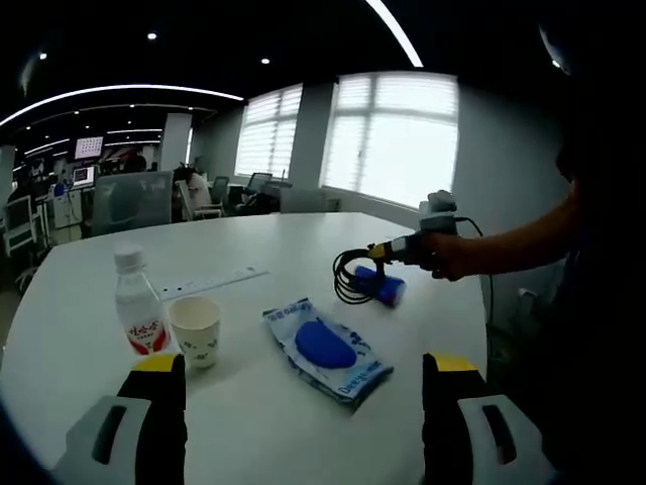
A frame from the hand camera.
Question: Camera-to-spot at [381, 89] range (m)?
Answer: 1.884

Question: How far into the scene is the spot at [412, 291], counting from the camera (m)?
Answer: 0.503

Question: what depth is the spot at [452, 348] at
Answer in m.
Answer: 0.314

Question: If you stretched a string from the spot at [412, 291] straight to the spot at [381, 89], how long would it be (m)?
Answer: 2.517

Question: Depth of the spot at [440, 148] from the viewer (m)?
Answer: 1.675

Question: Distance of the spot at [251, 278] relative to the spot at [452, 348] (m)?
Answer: 0.455

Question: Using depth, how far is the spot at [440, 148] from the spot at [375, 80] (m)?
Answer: 1.180

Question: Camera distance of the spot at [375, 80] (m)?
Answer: 1.874

